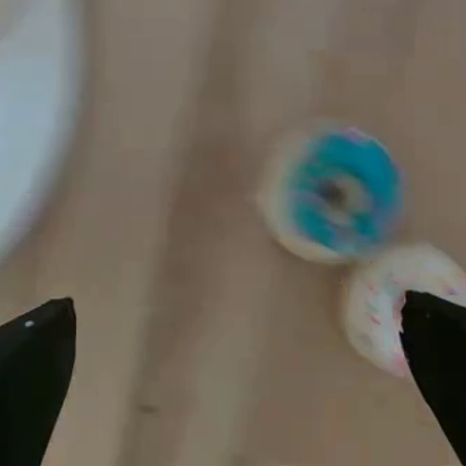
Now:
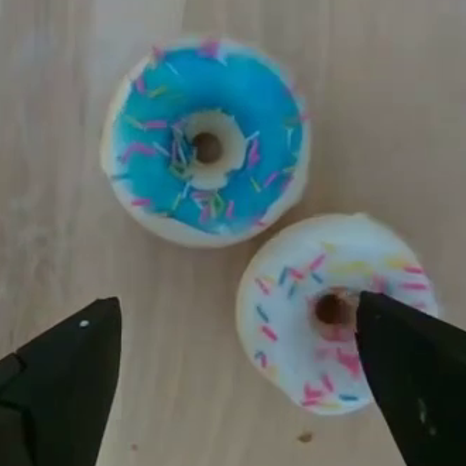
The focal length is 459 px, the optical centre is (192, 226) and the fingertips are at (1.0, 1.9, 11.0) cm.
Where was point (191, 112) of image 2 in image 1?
[333, 175]
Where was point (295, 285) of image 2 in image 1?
[392, 290]
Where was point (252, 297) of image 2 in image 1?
[362, 296]
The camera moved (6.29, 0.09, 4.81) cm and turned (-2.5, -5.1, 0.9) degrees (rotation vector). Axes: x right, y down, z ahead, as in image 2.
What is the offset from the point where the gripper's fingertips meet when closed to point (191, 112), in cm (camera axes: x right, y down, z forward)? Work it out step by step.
Same point in image 1: (333, 175)
Lens distortion: small
With the camera's turn undone = (333, 175) rotated by (2.5, 5.1, -0.9) degrees = (379, 150)
Parallax in x = 379 - 191 = 188 px
Pixels from centre = 379 - 192 = 187 px
Depth = (focal length × move right - pixels from centre × move ahead) / parallax = (459 × 6.29 - 187 × 4.81) / 188 = (2887.11 - 899.47) / 188 = 1987.64 / 188 = 10.6 cm
Right of the camera = (x - centre x) × depth / focal length = (191 - 192) × 10.6 / 459 = 0.0 cm
Down from the camera = (y - centre y) × depth / focal length = (112 - 226) × 10.6 / 459 = -2.6 cm
Offset = (right, down, depth) - fingertips = (0.0, -2.6, 10.6) - (1.0, 1.9, 11.0) = (-1.0, -4.5, -0.4) cm
Between the fingers? no
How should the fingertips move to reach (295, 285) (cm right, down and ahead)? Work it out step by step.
Same point in image 1: (392, 290)
Lens distortion: small
With the camera's turn undone = (392, 290) rotated by (2.5, 5.1, -0.9) degrees = (442, 268)
Parallax in x = 442 - 295 = 147 px
Pixels from centre = 442 - 192 = 250 px
Depth = (focal length × move right - pixels from centre × move ahead) / parallax = (459 × 6.29 - 250 × 4.81) / 147 = (2887.11 - 1202.5) / 147 = 1684.61 / 147 = 11.5 cm
Right of the camera = (x - centre x) × depth / focal length = (295 - 192) × 11.5 / 459 = 2.6 cm
Down from the camera = (y - centre y) × depth / focal length = (285 - 226) × 11.5 / 459 = 1.5 cm
Offset = (right, down, depth) - fingertips = (2.6, 1.5, 11.5) - (1.0, 1.9, 11.0) = (1.6, -0.4, 0.5) cm
Between the fingers? maybe
